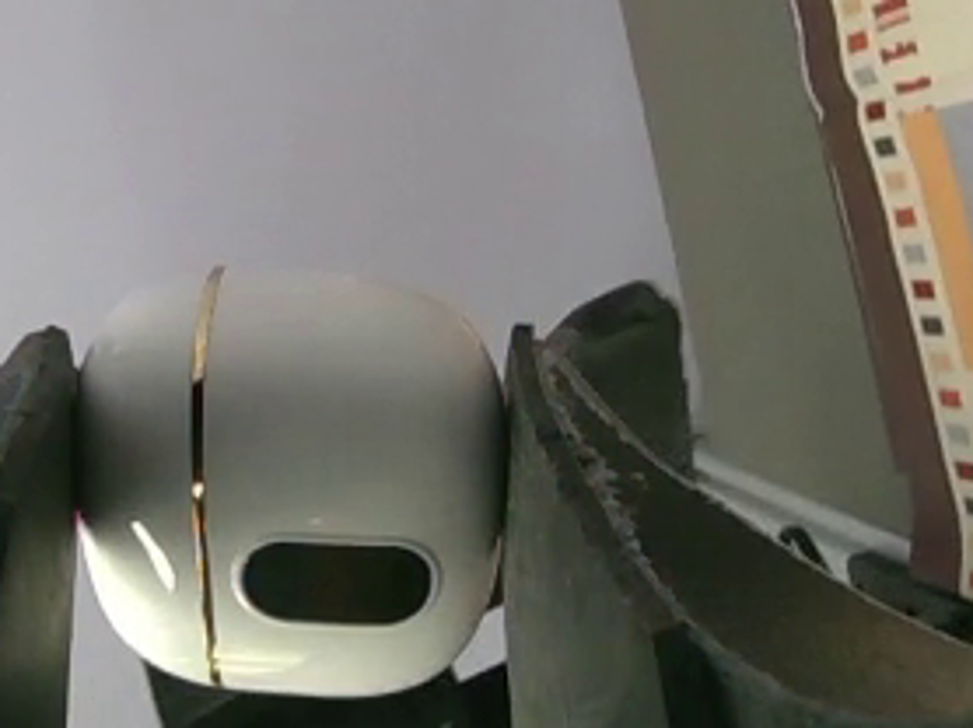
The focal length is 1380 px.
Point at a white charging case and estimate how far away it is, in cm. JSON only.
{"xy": [288, 439], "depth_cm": 13.9}
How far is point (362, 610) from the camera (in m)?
0.143
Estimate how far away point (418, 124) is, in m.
0.791
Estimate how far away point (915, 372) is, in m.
0.541
